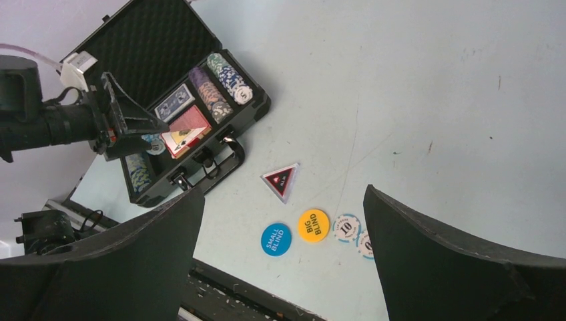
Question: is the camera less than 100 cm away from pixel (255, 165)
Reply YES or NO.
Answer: YES

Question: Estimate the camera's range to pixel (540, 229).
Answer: 32.6 cm

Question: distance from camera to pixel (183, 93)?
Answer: 62.3 cm

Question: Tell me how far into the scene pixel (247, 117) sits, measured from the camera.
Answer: 55.0 cm

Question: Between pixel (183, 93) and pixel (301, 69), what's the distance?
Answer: 26.0 cm

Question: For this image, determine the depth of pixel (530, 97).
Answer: 39.2 cm

